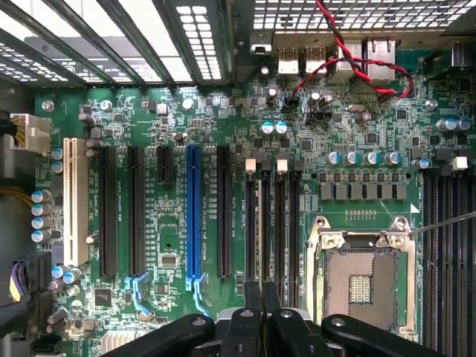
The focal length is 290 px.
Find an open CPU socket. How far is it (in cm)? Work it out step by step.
Location: (361, 280)
Opposite edges: (306, 276), (414, 277)
Apparent size = √((414 − 306)² + (277 − 276)²) = 108 px
True size ≈ 7.6 cm
Depth = focal length × true size ÷ apparent size = 290 × 7.6 ÷ 108 = 20.4 cm
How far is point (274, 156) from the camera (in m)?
0.205
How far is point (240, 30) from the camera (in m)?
0.168
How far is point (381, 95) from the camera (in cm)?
20.1
